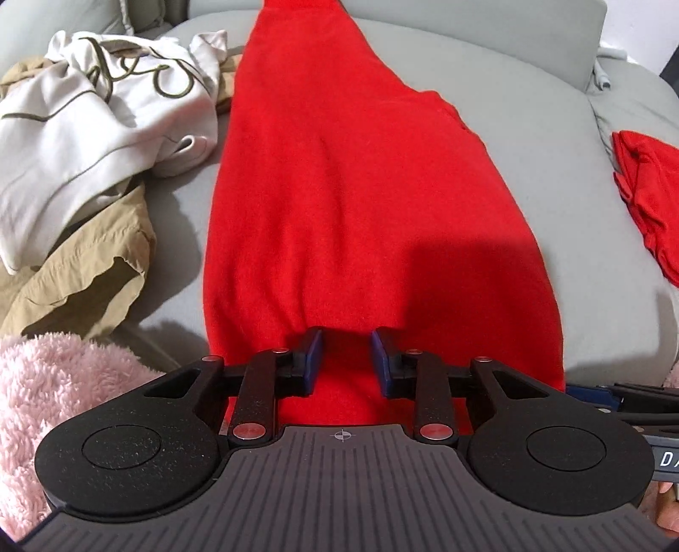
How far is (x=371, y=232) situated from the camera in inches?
7.15

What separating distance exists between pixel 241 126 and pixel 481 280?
0.196 meters

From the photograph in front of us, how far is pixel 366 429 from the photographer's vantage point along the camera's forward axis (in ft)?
0.204

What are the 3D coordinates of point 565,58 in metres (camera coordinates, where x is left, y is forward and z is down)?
(-0.441, 0.415, -0.415)

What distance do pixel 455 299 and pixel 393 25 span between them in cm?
52.7

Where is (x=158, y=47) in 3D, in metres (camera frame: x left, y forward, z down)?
(0.188, 0.216, -0.216)

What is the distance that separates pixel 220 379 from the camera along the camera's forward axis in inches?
3.39

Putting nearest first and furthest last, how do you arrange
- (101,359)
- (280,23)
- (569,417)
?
(569,417) → (101,359) → (280,23)

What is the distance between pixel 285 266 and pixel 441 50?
0.450 m

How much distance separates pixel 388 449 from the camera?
0.055 m

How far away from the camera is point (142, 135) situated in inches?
5.88

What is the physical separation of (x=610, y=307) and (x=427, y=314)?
18.6cm

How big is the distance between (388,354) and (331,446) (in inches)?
2.25

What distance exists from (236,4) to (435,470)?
2.398 ft

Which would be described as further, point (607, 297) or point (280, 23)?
point (280, 23)

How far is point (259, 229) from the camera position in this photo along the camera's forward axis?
17.2 cm

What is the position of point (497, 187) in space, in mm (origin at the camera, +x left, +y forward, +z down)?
(-108, 204, -56)

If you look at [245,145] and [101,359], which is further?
[245,145]

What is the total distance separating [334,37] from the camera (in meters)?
0.328

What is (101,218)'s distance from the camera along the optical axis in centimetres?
12.8

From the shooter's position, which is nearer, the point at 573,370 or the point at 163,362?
the point at 163,362

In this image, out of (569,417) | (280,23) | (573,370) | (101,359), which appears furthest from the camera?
(280,23)

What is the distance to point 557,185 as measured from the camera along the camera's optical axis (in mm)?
260
